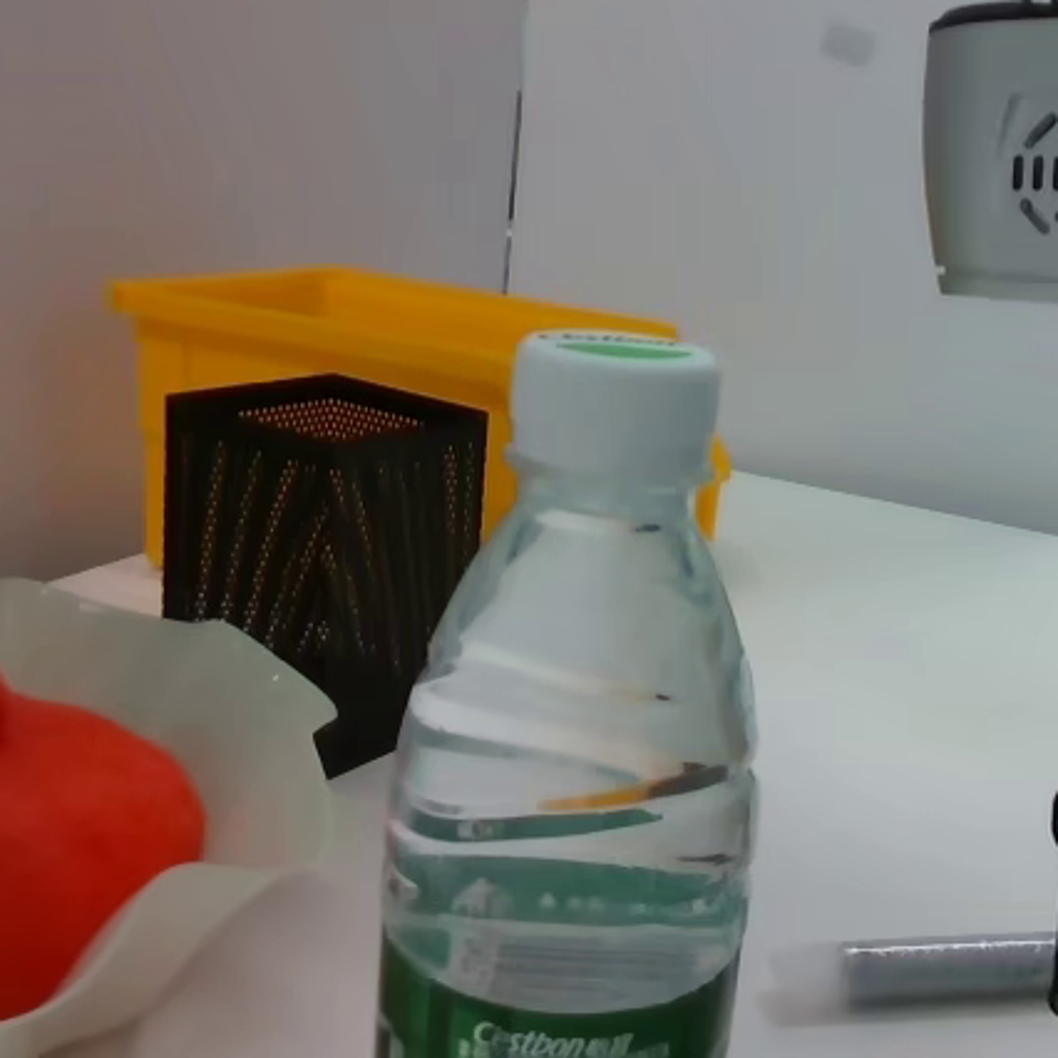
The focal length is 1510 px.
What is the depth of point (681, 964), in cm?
22.9
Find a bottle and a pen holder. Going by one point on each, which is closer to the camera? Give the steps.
Bottle: pixel (572, 788), depth ≈ 21.8 cm
Pen holder: pixel (324, 550), depth ≈ 44.7 cm
Depths: 21.8 < 44.7
Closer to the camera: bottle
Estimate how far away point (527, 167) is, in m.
0.939
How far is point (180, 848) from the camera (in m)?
0.351
